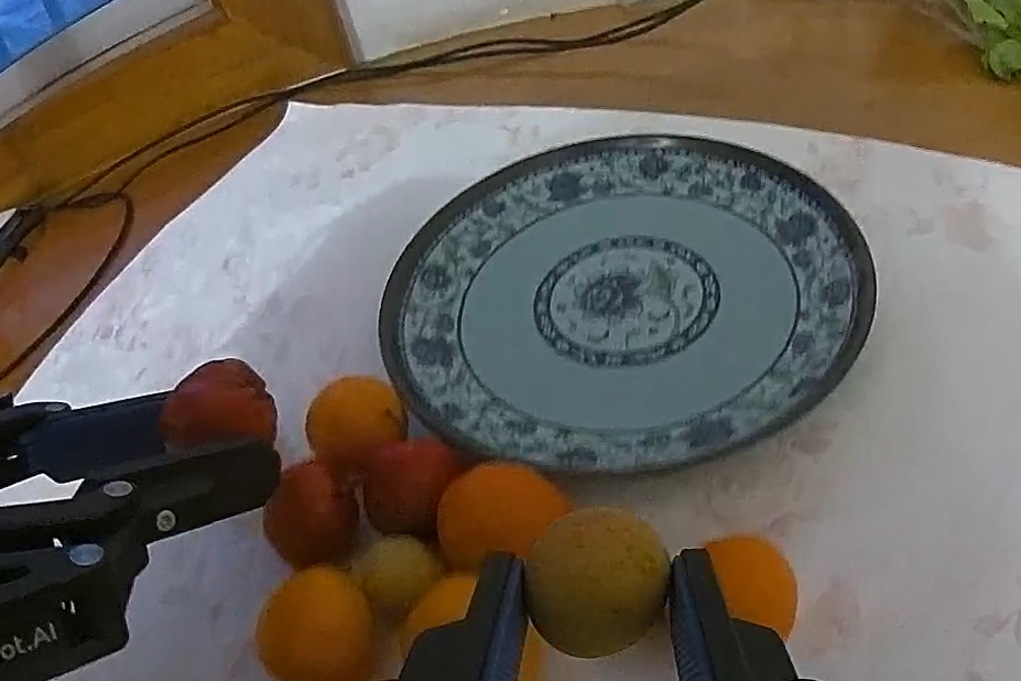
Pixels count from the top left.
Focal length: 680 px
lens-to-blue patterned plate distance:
23.9 cm.
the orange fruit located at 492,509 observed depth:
16.5 cm.
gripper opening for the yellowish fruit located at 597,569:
2.3 cm.
